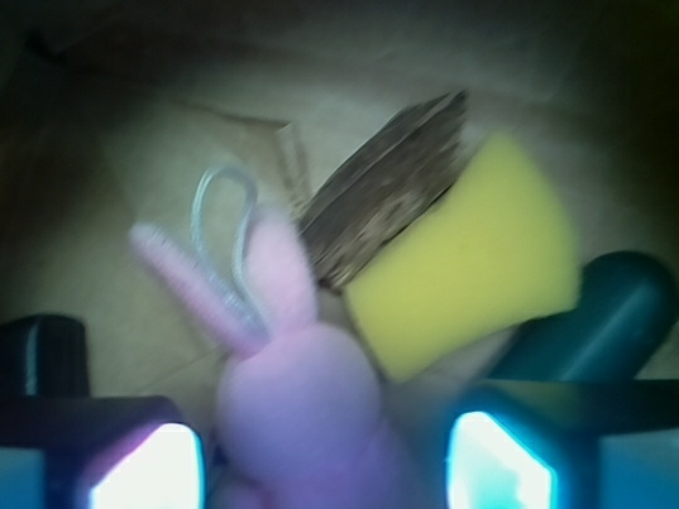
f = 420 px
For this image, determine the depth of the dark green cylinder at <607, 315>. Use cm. about 9.8 cm
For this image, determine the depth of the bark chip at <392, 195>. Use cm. about 10.9 cm
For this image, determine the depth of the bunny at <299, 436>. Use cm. about 8.4 cm
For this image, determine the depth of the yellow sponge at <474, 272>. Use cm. about 9.7 cm
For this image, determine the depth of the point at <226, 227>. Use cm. about 12.3 cm
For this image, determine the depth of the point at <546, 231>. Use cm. about 9.8 cm
